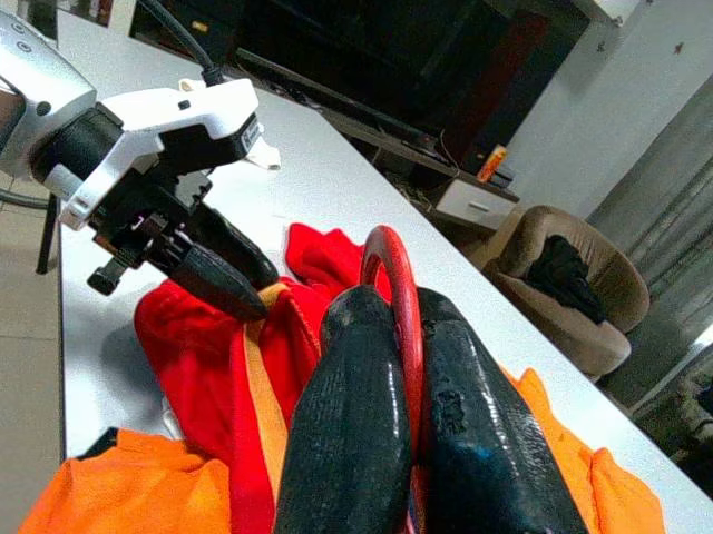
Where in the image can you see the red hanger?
[392, 268]

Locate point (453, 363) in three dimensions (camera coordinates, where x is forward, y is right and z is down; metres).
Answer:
(0.065, 0.014, 0.015)

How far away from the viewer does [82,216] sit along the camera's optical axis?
0.691 feet

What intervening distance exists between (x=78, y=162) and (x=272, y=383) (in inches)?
6.12

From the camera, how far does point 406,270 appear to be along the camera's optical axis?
0.259ft

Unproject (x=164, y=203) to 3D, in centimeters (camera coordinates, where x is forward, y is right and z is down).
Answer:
(23.9, -10.2, -3.2)

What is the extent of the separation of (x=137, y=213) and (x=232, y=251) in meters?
0.075

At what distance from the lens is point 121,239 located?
0.766 feet

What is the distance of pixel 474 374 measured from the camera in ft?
0.208

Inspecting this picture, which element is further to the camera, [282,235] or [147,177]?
[282,235]

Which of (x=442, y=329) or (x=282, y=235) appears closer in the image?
(x=442, y=329)

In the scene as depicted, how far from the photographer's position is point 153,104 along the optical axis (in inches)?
8.23

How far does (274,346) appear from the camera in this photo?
276 mm

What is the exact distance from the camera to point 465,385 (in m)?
0.062

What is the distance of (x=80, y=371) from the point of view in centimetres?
30.3

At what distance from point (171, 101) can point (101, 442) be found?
0.204 metres

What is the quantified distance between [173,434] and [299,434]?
0.272 metres
